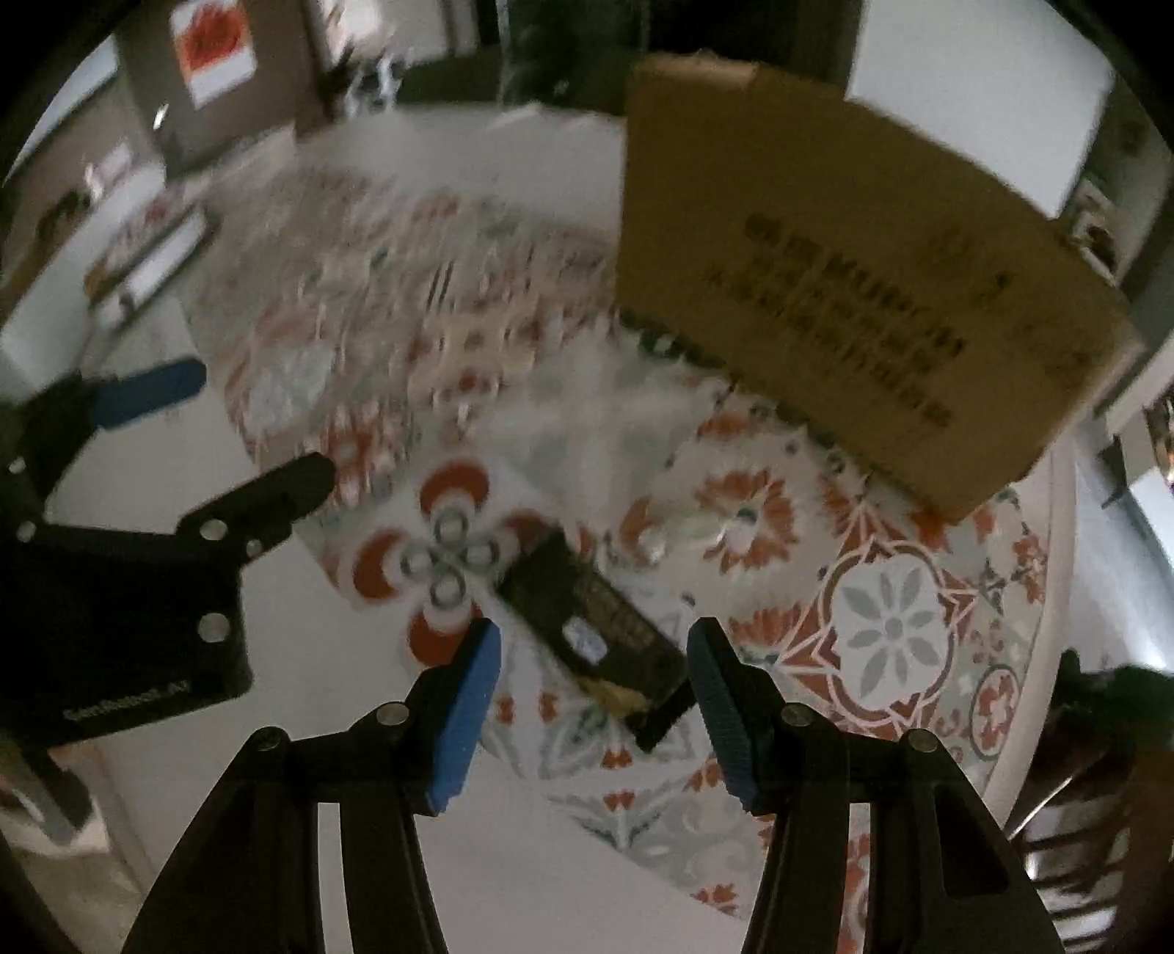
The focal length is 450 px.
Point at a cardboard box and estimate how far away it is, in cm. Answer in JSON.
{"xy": [874, 282], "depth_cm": 13.4}
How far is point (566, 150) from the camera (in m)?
0.395
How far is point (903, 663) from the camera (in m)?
0.164
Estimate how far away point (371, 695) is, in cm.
16.4
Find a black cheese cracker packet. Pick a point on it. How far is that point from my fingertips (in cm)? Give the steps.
Where the fingertips would meet: pixel (598, 630), depth ~ 12.9 cm
Black cheese cracker packet: pixel (621, 660), depth ~ 16.3 cm
Ahead = object depth - fingertip depth = 16.3 - 12.9 = 3.4 cm
Right of the fingertips ~ 0.9 cm
Down from the fingertips ~ 2.2 cm
Total distance = sqrt(ahead**2 + right**2 + down**2) = sqrt(3.4**2 + 0.9**2 + 2.2**2) = 4.1 cm
